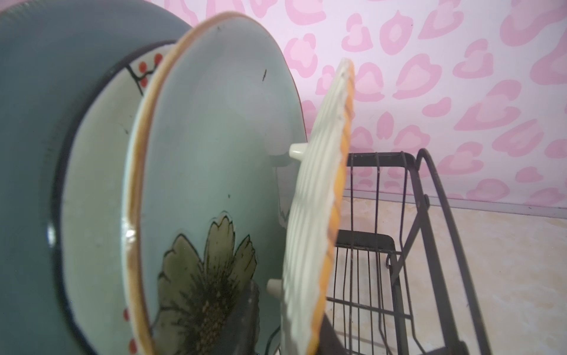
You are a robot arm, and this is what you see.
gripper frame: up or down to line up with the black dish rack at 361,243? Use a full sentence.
In the gripper's frame, pointing straight at the black dish rack at 361,243 requires the gripper to move down.

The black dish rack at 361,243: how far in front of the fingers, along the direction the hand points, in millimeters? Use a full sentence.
The fingertips would draw level with the black dish rack at 361,243 after a forward move of 199 millimeters.

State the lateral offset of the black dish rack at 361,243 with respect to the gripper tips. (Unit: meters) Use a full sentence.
The left/right displacement of the black dish rack at 361,243 relative to the tool tip is 0.153 meters to the right.

